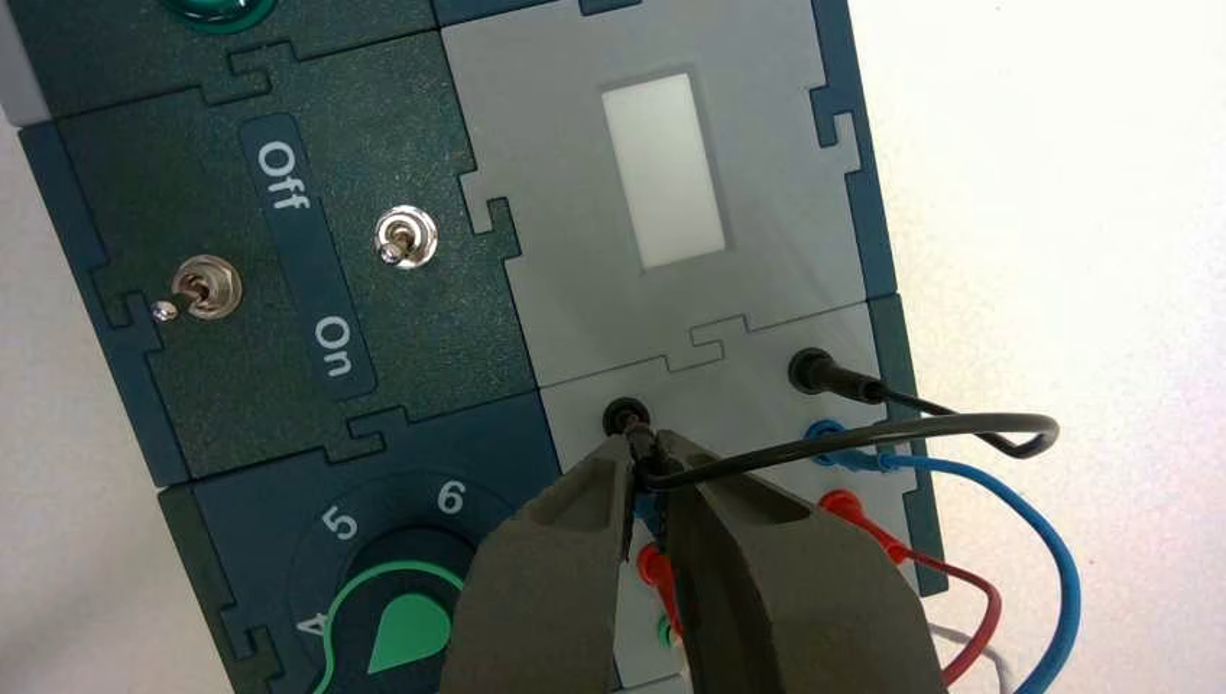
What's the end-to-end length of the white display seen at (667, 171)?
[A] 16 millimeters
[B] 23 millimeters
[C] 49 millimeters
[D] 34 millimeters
C
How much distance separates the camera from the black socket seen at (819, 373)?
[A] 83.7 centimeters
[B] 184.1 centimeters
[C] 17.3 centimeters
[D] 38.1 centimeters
C
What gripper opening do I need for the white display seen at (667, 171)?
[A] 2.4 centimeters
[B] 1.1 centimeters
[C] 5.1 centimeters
A
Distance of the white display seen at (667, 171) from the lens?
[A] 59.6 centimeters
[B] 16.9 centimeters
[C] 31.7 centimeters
B
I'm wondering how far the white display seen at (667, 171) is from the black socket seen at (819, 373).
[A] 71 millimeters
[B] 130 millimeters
A
